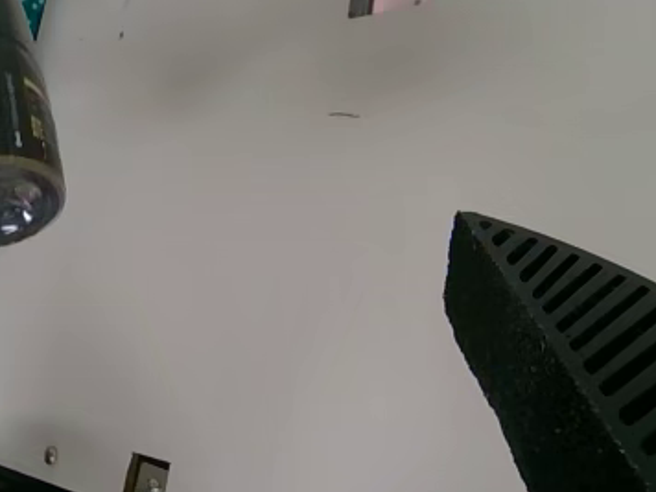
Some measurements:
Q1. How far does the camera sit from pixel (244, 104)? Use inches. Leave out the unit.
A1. 20.9

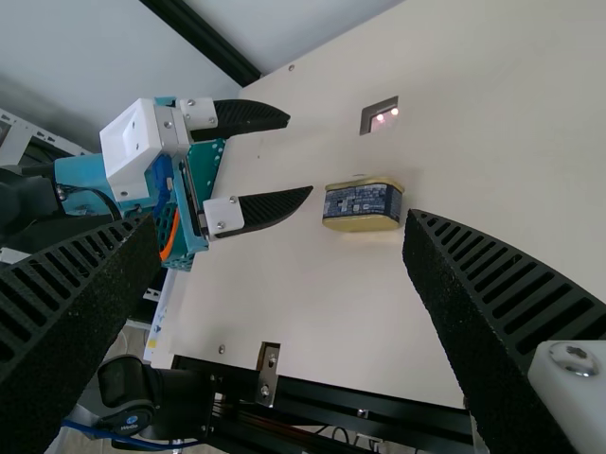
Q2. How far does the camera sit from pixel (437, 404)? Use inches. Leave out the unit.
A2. 14.2

